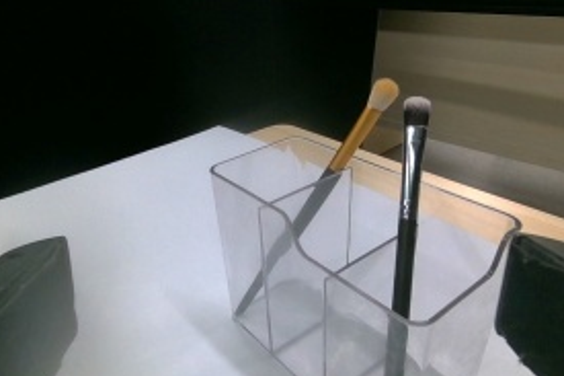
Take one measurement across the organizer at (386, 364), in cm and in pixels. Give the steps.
Actual size: about 12.8 cm
Opposite edges: (225, 255), (482, 352)
Size in the image = sqrt((482 - 225)^2 + (352 - 255)^2) = 275 px
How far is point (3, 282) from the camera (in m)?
0.065
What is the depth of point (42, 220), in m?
0.400
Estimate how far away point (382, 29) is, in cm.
147.4
